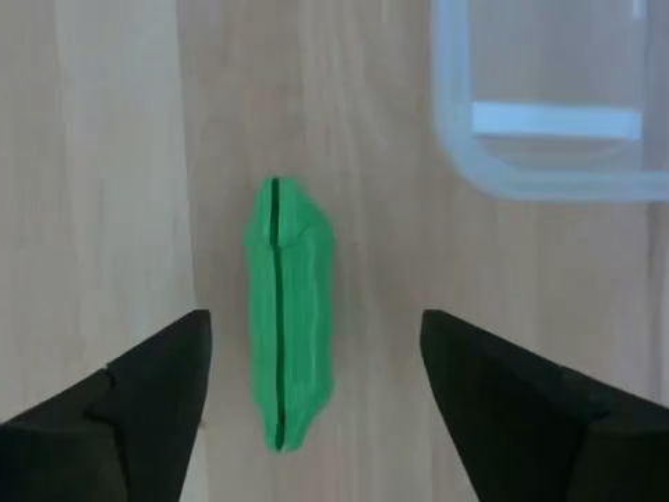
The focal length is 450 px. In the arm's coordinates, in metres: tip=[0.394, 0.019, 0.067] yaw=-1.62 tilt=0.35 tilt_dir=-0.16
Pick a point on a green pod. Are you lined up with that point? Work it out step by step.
Green pod: at (290, 237)
Where the gripper would land: (305, 312)
Error right in the picture ≈ -0.005 m
Error up in the picture ≈ 0.025 m
Picture right, in the arm's axes = (cos(yaw), sin(yaw)) = (cos(-1.62), sin(-1.62)) = (-0.049, -0.999)
Picture up, in the arm's axes = (-sin(yaw), cos(yaw)) = (0.999, -0.049)
Move = error right × picture right + error up × picture up = -0.005 × (-0.049, -0.999) + 0.025 × (0.999, -0.049) = (0.025, 0.004) m
Target = tip + move = (0.394, 0.019) + (0.025, 0.004) = (0.419, 0.023) m
Length of the move = √(0.025² + 0.004²) = 0.025 m
Lined up (within 0.02 m)? 0.025 ≥ 0.02, so no
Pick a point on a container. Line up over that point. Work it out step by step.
Container: at (577, 81)
Where the gripper would land: (305, 312)
Error right in the picture ≈ 0.111 m
Error up in the picture ≈ 0.088 m
Picture right, in the arm's axes = (cos(yaw), sin(yaw)) = (cos(-1.62), sin(-1.62)) = (-0.049, -0.999)
Picture up, in the arm's axes = (-sin(yaw), cos(yaw)) = (0.999, -0.049)
Move = error right × picture right + error up × picture up = 0.111 × (-0.049, -0.999) + 0.088 × (0.999, -0.049) = (0.082, -0.115) m
Target = tip + move = (0.394, 0.019) + (0.082, -0.115) = (0.476, -0.096) m
Length of the move = √(0.082² + (-0.115)²) = 0.141 m
Lined up already (within 0.02 m)? 0.141 ≥ 0.02, so no
